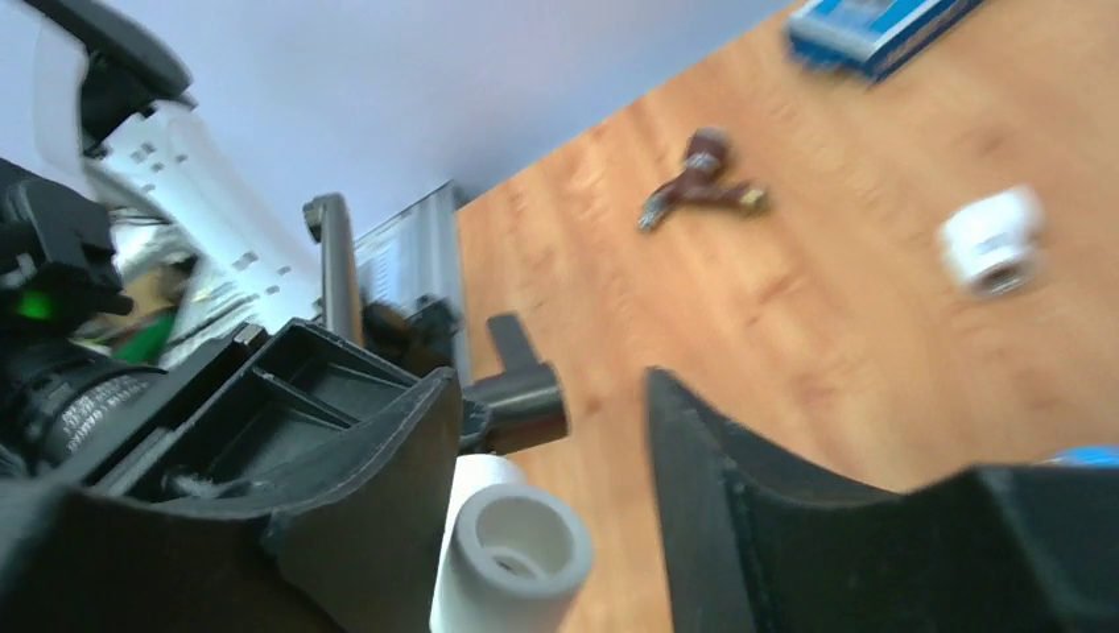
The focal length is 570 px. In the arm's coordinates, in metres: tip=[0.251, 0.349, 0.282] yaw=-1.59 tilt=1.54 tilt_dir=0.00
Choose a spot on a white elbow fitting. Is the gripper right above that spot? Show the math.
White elbow fitting: at (989, 253)
Where the gripper would land: (765, 585)
Gap right in the picture ≈ 0.173 m
Gap up in the picture ≈ 0.152 m
Picture right, in the arm's axes = (cos(yaw), sin(yaw)) = (cos(-1.59), sin(-1.59)) = (-0.019, -1.000)
Picture up, in the arm's axes = (-sin(yaw), cos(yaw)) = (1.000, -0.019)
Move = gap right · picture right + gap up · picture up = 0.173 · (-0.019, -1.000) + 0.152 · (1.000, -0.019) = (0.149, -0.176) m
New position = tip + move = (0.251, 0.349) + (0.149, -0.176) = (0.400, 0.173) m
Distance to move = √(0.149² + (-0.176)²) = 0.231 m
Lined up (within 0.02 m)? 0.231 ≥ 0.02, so no
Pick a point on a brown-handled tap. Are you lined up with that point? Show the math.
Brown-handled tap: at (693, 187)
Where the gripper would land: (765, 585)
Gap right in the picture ≈ 0.014 m (as if seen from straight overhead; perspective puts the point's pixel left of the landing spot)
Gap up in the picture ≈ 0.317 m
Picture right, in the arm's axes = (cos(yaw), sin(yaw)) = (cos(-1.59), sin(-1.59)) = (-0.019, -1.000)
Picture up, in the arm's axes = (-sin(yaw), cos(yaw)) = (1.000, -0.019)
Move = gap right · picture right + gap up · picture up = 0.014 · (-0.019, -1.000) + 0.317 · (1.000, -0.019) = (0.317, -0.020) m
New position = tip + move = (0.251, 0.349) + (0.317, -0.020) = (0.568, 0.329) m
Distance to move = √(0.317² + (-0.020)²) = 0.318 m
Lined up (within 0.02 m)? 0.318 ≥ 0.02, so no
